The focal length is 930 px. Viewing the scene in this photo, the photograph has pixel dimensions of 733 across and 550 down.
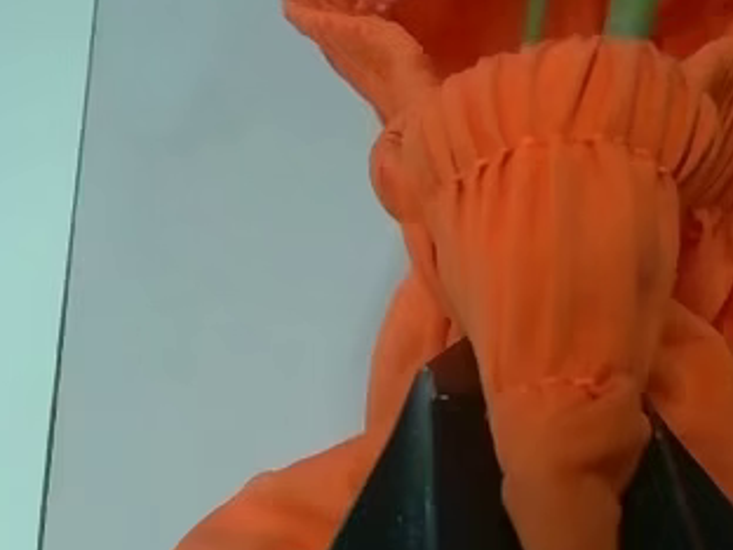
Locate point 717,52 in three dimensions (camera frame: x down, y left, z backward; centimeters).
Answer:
(-2.2, -3.4, -9.0)

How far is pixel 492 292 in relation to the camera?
0.070m

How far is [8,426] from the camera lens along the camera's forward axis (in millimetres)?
348

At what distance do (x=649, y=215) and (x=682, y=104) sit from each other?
0.010 metres

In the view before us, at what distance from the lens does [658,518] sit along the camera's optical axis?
65 millimetres

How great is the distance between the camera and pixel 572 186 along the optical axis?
0.070 m

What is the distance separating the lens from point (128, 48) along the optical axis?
0.456 m

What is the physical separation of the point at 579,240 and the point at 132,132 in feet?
1.215

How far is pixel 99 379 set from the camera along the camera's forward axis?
34.0 centimetres

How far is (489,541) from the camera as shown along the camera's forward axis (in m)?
0.063

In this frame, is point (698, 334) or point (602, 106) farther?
point (698, 334)

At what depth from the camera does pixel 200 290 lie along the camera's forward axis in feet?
1.122

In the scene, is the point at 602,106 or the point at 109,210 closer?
the point at 602,106

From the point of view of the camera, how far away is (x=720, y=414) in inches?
3.64

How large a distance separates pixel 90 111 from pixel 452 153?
393 mm

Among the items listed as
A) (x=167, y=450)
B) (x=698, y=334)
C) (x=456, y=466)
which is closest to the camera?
(x=456, y=466)

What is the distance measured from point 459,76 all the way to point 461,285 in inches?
0.68

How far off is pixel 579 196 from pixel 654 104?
11 millimetres

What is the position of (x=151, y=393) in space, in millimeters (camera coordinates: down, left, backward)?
(41, 74, -325)

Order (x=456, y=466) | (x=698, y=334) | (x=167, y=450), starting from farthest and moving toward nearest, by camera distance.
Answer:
(x=167, y=450) → (x=698, y=334) → (x=456, y=466)

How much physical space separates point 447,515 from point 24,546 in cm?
28.5

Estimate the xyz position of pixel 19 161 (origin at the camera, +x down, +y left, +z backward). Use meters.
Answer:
(-0.053, 0.160, -0.442)

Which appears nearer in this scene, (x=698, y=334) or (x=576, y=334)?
(x=576, y=334)
